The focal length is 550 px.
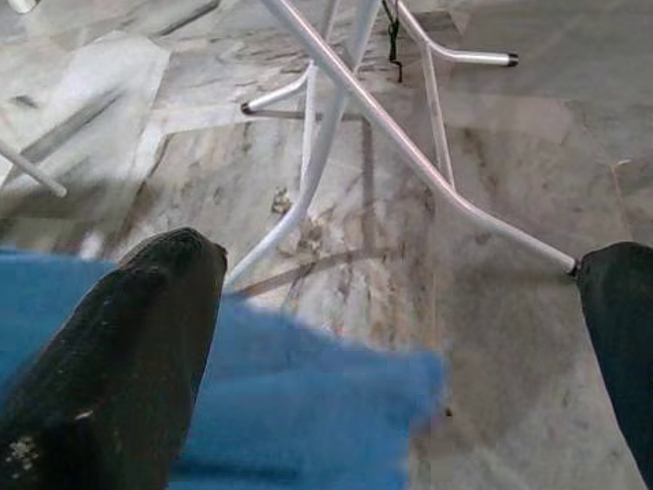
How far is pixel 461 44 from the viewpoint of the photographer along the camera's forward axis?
3.952 ft

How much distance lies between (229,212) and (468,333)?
507 millimetres

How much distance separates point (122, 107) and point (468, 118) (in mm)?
826

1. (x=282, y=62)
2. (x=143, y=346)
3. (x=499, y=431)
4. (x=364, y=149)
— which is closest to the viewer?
(x=143, y=346)

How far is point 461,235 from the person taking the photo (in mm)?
893

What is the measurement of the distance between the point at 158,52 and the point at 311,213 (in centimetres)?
75.7

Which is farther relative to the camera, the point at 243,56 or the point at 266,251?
the point at 243,56

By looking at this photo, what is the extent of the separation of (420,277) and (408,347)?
120mm

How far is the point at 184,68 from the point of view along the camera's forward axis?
1.382 m

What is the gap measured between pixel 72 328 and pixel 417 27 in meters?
1.030

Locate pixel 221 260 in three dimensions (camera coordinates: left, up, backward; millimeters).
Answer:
(19, -3, -105)

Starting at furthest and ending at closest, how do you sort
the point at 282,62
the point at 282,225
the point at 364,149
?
the point at 282,62, the point at 364,149, the point at 282,225

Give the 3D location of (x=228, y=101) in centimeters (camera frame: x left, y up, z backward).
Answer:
(22.1, 32.5, -126.4)

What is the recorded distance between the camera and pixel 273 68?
1.299m

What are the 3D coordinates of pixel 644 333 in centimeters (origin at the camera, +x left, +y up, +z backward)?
(-4.6, -1.3, -7.6)

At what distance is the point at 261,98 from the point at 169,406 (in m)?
1.151

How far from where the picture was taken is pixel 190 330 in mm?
86

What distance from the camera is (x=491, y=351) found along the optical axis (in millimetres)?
771

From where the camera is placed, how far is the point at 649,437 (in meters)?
0.075

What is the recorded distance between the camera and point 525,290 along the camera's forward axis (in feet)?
2.658

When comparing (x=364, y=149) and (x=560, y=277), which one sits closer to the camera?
(x=560, y=277)

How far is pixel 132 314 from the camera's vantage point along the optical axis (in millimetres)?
70

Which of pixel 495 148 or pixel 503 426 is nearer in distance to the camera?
pixel 503 426
